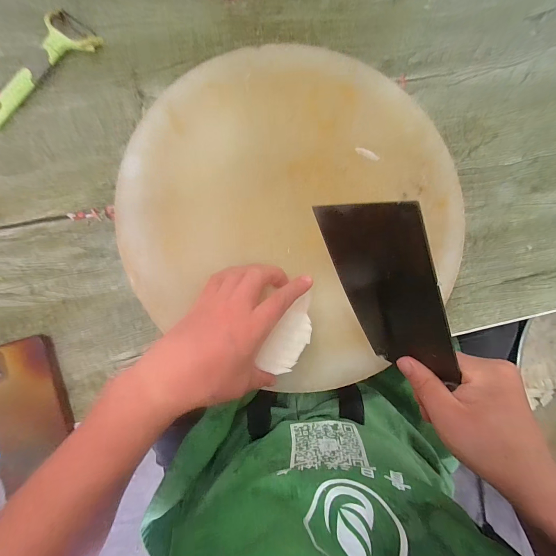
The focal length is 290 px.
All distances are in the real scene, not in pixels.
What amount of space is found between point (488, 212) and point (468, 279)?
0.330ft

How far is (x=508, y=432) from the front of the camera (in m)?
0.204

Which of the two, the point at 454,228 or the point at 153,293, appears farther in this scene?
the point at 454,228

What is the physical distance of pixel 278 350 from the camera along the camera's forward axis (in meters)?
0.296

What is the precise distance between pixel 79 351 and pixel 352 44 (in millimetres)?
519

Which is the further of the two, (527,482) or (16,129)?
(16,129)

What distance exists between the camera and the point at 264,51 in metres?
0.350

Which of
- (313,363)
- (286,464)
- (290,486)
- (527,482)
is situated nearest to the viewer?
(527,482)

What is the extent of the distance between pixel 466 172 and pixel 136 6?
480mm

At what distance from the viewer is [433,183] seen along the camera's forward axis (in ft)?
1.197

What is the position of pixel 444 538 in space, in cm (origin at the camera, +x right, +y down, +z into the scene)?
(11.4, 17.9, 20.1)

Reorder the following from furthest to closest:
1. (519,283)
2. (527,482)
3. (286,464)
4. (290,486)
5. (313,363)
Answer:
(519,283) → (313,363) → (286,464) → (290,486) → (527,482)

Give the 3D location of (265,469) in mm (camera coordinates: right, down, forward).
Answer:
(-13, 187, 285)

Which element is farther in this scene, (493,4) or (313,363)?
(493,4)

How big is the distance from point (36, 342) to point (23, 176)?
0.188m

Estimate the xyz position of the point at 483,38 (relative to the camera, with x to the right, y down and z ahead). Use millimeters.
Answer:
(301, -350, 424)

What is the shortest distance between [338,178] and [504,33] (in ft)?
1.206

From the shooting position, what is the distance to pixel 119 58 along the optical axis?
1.167 ft

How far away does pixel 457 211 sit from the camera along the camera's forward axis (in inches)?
14.54

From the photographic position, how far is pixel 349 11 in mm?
397

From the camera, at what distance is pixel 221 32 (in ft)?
1.235

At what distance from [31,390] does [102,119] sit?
317 mm

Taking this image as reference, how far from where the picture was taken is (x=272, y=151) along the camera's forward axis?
13.48 inches
